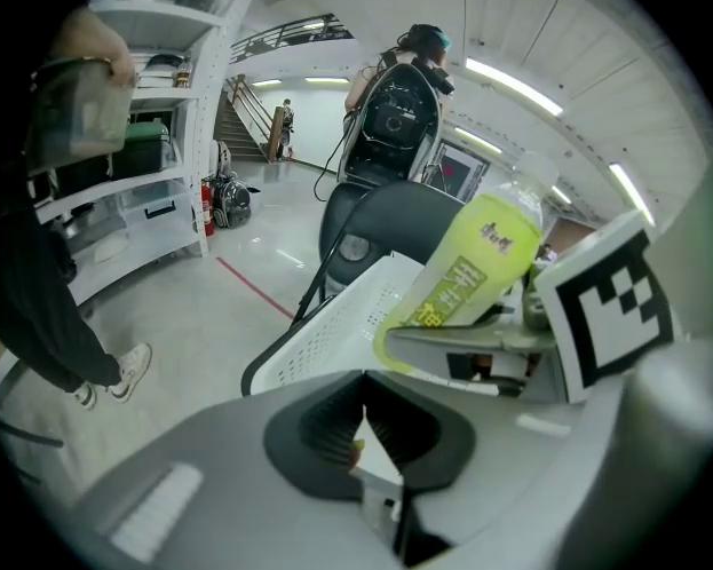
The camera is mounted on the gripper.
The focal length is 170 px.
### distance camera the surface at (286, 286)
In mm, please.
The depth is 1060 mm.

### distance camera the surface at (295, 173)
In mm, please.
The depth is 3390 mm.

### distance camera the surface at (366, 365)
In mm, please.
The depth is 378 mm.

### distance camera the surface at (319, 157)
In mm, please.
The depth is 3772 mm.

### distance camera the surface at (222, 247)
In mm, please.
The depth is 1113 mm.

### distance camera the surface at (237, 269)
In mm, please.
The depth is 1022 mm.

